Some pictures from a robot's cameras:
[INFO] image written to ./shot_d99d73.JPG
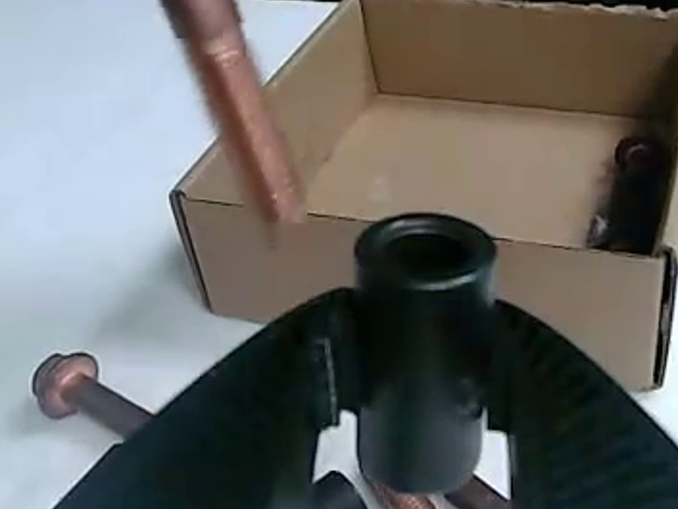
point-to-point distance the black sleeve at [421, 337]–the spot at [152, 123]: 317 mm
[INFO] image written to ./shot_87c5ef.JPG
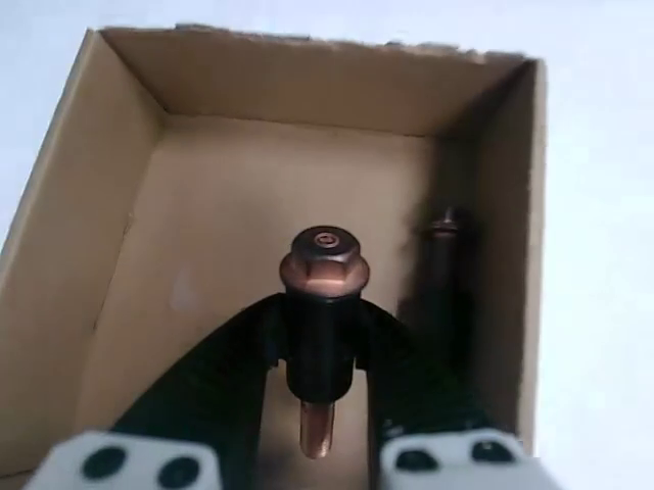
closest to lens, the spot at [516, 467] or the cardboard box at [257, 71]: the spot at [516, 467]
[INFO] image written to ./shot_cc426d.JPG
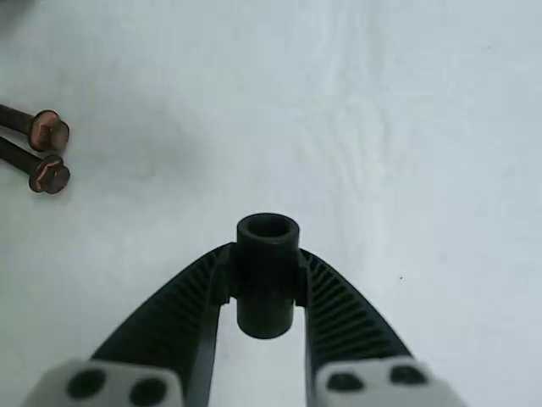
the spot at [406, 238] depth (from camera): 203 mm
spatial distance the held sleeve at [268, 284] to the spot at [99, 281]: 134 mm
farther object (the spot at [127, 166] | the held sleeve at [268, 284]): the spot at [127, 166]
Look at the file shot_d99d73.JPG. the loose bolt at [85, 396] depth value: 266 mm
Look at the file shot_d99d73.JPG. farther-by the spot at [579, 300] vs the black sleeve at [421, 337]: 120 mm
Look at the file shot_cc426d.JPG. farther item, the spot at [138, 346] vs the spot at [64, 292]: the spot at [64, 292]
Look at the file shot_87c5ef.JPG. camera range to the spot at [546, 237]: 180 mm
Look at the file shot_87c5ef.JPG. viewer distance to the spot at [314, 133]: 203 mm
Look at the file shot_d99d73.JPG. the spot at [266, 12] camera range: 497 mm
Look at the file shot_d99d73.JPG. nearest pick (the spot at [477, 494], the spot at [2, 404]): the spot at [477, 494]
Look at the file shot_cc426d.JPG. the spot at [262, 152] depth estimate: 195 mm
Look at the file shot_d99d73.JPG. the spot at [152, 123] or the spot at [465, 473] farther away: the spot at [152, 123]
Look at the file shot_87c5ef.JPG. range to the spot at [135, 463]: 72 mm
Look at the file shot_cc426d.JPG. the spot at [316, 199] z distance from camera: 200 mm
